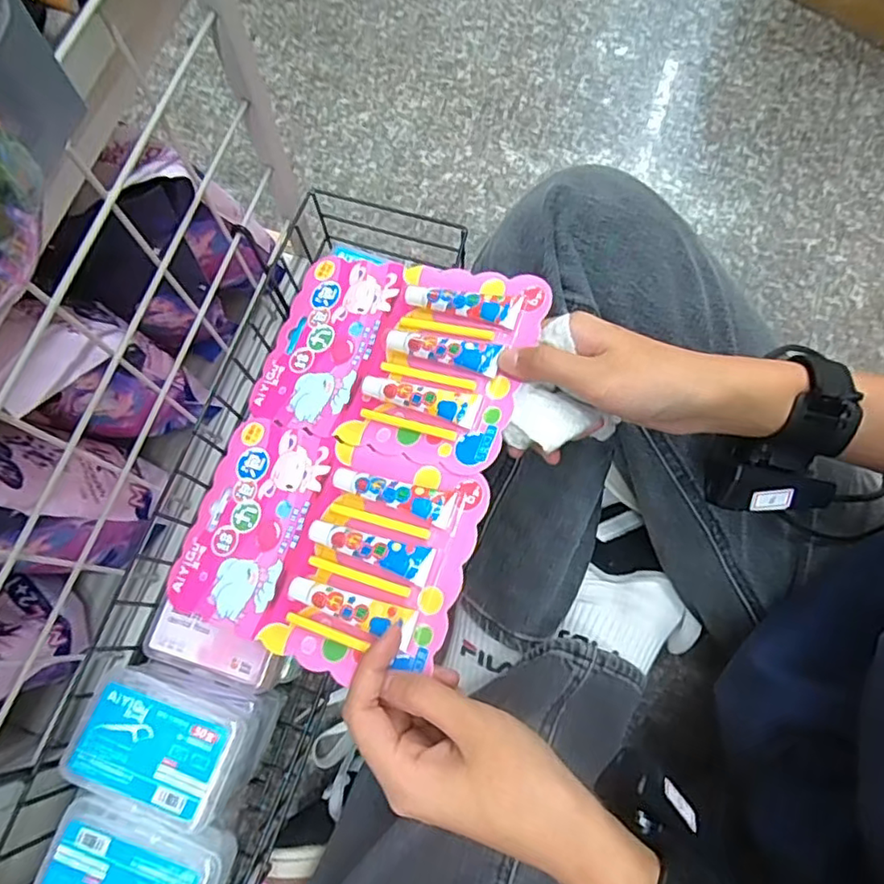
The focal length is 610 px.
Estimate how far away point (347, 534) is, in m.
0.344
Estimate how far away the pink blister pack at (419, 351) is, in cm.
38.1
